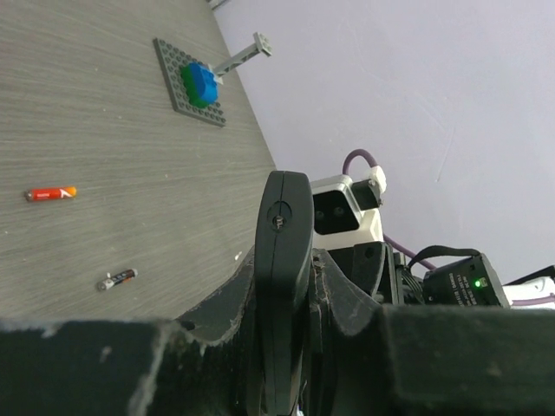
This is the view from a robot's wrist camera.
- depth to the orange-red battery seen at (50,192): 14 in
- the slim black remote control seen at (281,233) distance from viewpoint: 4 in
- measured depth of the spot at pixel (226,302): 4 in
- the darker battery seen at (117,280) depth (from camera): 15 in
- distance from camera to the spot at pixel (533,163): 27 in
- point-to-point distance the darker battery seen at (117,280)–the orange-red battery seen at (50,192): 4 in
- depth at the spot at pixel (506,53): 27 in
